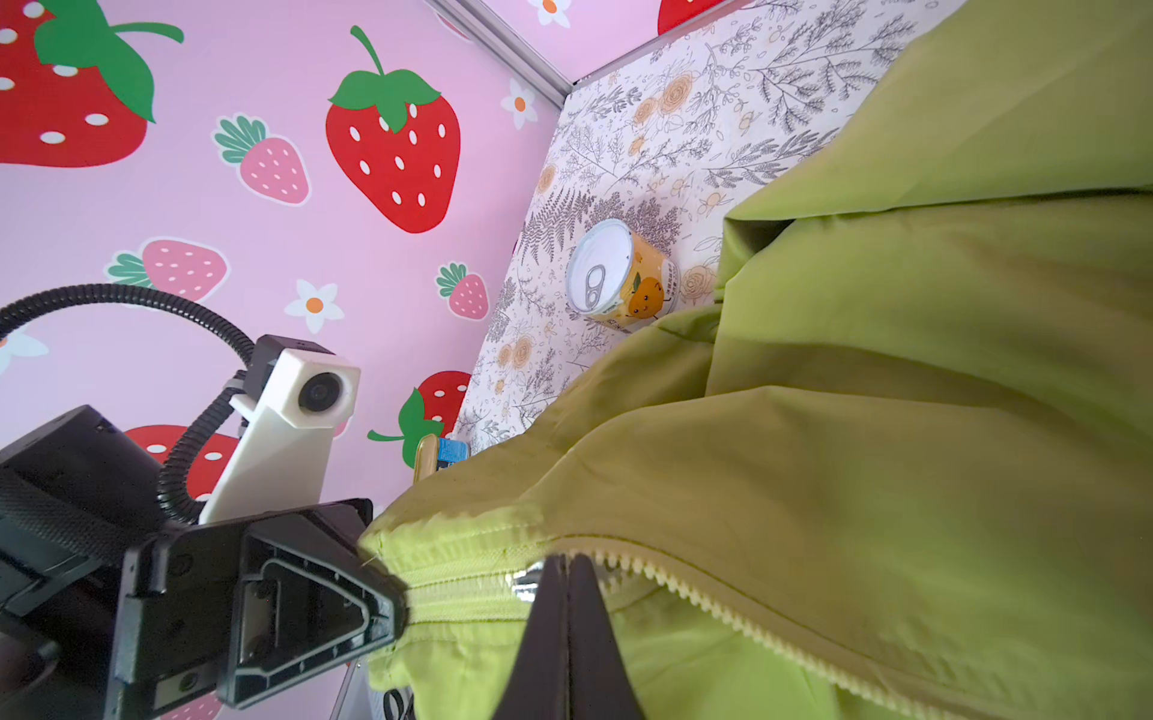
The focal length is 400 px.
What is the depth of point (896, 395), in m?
0.142
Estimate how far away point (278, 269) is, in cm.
48.9
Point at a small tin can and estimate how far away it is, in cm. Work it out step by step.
Position in the image: (622, 278)
Endpoints: (592, 319), (650, 244)
Size in pixels = sqrt((650 - 592)^2 + (319 - 244)^2) = 95 px
Physical size ≈ 6.9 cm
Depth = focal length * physical size / size in pixels = 400 * 6.9 / 95 = 29.1 cm
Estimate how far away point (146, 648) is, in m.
0.147
